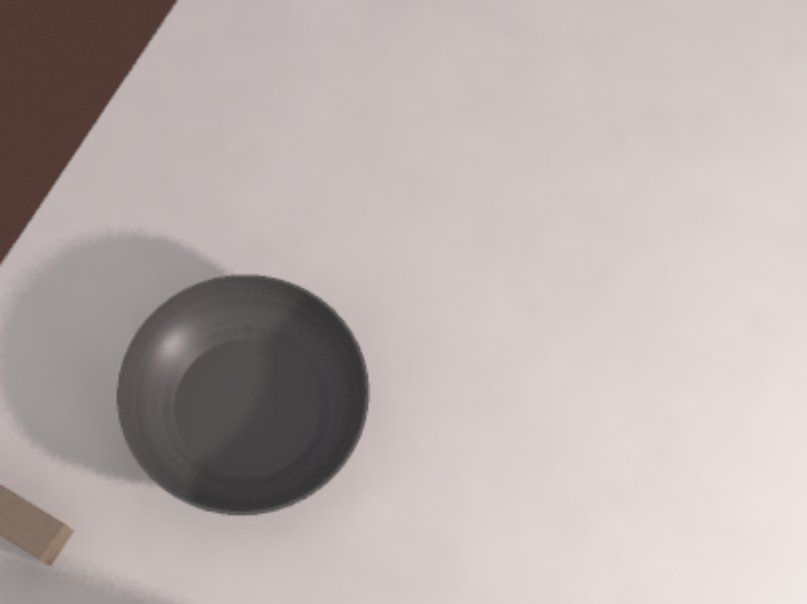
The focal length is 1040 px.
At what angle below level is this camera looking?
67°
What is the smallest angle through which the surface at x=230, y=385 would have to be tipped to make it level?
0°
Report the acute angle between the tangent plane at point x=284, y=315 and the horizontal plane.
45°
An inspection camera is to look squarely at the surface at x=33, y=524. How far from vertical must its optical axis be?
0°
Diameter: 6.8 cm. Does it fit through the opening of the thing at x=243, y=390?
yes
